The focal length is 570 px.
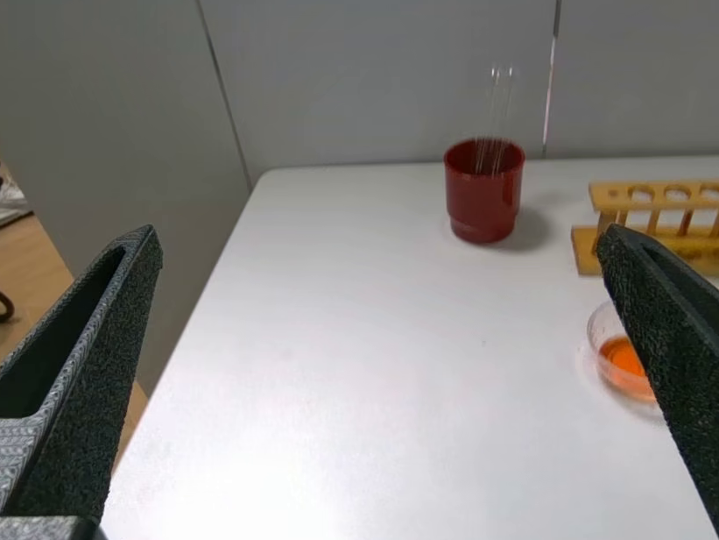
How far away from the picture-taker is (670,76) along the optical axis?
25.01 inches

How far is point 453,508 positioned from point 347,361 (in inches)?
6.34

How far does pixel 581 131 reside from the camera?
699 millimetres

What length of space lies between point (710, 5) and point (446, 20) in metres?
0.267

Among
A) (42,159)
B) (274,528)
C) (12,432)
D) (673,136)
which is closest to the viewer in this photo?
(12,432)

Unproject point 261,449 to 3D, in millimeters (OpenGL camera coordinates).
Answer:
(-80, -145, -458)

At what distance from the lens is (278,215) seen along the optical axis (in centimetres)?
70.4

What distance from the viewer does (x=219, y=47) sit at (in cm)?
69.5

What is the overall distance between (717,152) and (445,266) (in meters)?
0.379

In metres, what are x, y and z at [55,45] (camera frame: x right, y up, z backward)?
(-0.402, 0.297, -0.721)

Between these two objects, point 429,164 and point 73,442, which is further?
point 429,164

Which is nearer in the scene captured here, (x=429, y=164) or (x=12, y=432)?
(x=12, y=432)

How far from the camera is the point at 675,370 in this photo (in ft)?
0.323

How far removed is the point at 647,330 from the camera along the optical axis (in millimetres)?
109

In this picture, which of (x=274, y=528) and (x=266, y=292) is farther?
(x=266, y=292)

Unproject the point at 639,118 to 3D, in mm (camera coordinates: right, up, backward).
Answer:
(331, 179, -675)

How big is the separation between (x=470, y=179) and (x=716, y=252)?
0.239 meters

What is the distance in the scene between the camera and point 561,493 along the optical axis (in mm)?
402

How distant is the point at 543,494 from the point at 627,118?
47.4 centimetres

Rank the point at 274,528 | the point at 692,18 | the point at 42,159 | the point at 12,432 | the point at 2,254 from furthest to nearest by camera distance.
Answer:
the point at 2,254 → the point at 42,159 → the point at 692,18 → the point at 274,528 → the point at 12,432

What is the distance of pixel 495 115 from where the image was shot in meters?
0.703

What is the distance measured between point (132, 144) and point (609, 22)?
2.100 feet

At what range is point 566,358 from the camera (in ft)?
1.598
